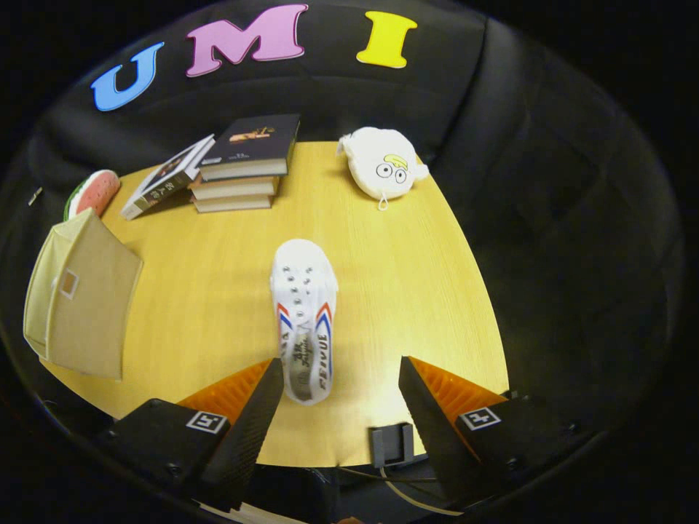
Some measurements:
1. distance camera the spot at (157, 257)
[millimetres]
About 350mm from the camera.
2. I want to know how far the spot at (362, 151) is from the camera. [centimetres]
About 40.7cm.
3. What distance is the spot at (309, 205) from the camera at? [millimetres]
Around 450mm.
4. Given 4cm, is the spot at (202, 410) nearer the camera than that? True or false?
false
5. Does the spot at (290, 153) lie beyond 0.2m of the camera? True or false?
true
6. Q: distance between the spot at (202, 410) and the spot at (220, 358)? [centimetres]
24.3cm or so.
